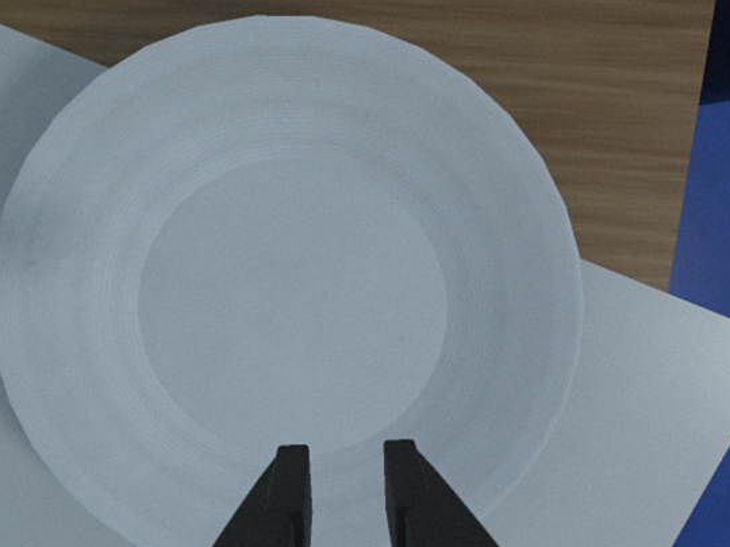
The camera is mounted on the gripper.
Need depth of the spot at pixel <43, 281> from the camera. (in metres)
0.196m
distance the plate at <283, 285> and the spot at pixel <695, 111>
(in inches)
7.3in
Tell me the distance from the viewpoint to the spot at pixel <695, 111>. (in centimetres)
21.4cm
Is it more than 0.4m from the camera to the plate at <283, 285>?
nope
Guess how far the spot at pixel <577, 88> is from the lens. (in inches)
8.3in
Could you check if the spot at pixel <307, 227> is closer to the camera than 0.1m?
nope
